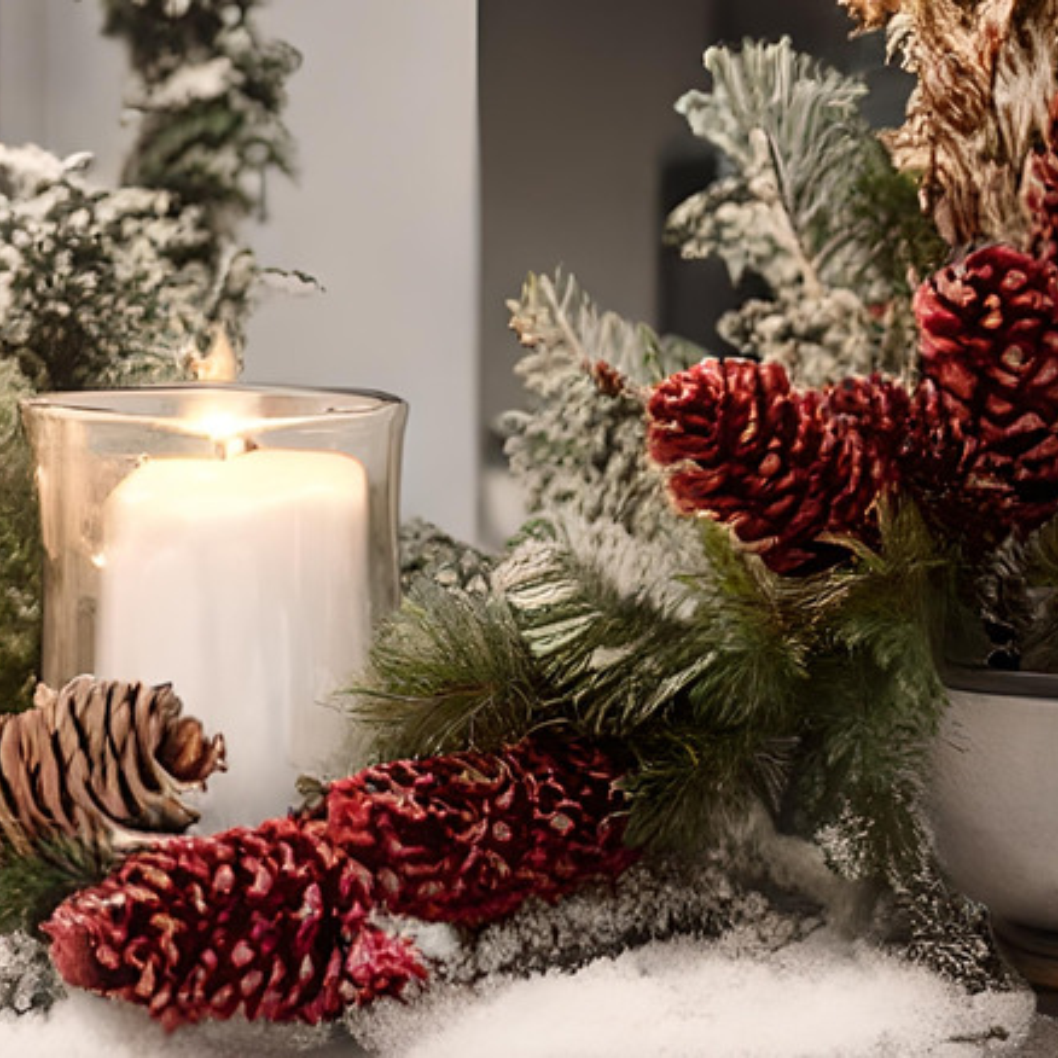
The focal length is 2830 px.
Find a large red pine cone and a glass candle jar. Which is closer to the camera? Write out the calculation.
Large red pine cone: at (235, 931), depth ≈ 72.2 cm
Glass candle jar: at (221, 564), depth ≈ 81.5 cm
Compare the depths: 72.2 < 81.5
Closer: large red pine cone
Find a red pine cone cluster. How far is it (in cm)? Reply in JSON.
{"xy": [336, 878], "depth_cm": 74.1}
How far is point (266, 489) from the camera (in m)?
0.819
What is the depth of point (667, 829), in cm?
78.2
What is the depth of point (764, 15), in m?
0.967
